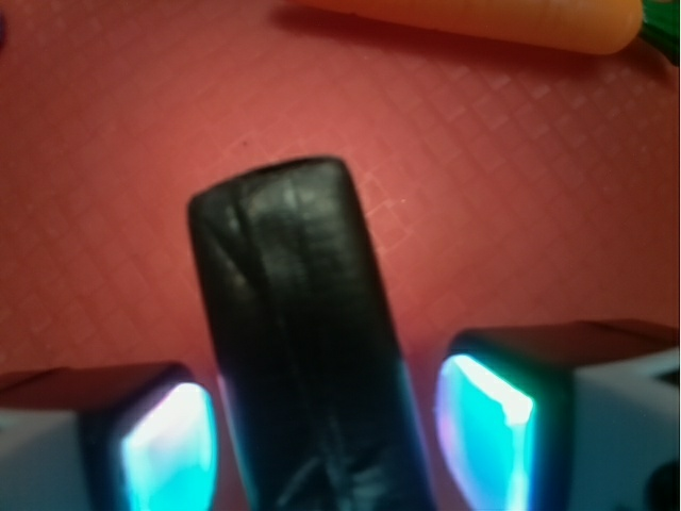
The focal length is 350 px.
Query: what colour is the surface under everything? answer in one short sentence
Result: the surface is red.
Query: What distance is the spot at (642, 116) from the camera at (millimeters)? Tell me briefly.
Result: Around 96 millimetres.
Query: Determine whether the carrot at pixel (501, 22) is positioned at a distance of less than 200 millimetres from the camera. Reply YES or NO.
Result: YES
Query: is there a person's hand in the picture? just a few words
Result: no, no hand visible
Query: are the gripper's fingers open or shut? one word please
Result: open
